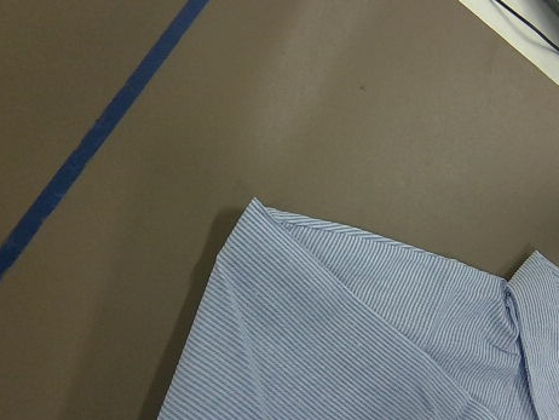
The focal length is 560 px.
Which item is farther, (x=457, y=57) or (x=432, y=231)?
(x=457, y=57)

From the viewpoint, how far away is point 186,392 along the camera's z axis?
31.3 cm

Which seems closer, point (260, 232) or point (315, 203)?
point (260, 232)

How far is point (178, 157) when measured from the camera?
0.335 metres

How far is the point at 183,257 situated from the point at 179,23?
0.143m

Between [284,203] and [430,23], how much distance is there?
0.185 m

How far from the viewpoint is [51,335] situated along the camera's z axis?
0.976ft

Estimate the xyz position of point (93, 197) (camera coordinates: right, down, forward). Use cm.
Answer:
(-10.1, -0.7, 31.6)

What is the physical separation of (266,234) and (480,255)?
0.165 meters

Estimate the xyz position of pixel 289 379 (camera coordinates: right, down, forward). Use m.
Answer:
(0.006, 0.100, 0.334)

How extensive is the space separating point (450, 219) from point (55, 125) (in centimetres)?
26.1

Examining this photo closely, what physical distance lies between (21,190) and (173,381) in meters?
0.130

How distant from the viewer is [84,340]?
0.992 ft

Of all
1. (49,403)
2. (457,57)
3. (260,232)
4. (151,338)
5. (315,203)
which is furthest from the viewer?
(457,57)

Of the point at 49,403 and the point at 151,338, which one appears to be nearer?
the point at 49,403

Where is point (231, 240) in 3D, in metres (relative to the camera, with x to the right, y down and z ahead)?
(-0.028, 0.018, 0.332)

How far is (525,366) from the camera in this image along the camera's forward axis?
391mm

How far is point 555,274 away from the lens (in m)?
0.411

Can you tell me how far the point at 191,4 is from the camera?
1.161 ft

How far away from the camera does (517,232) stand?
0.412 metres

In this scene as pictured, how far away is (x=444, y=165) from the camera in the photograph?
39.9 centimetres

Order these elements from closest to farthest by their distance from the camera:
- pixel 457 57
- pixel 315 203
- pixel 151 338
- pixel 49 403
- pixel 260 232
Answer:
pixel 49 403, pixel 151 338, pixel 260 232, pixel 315 203, pixel 457 57

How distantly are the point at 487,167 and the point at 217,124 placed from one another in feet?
0.672
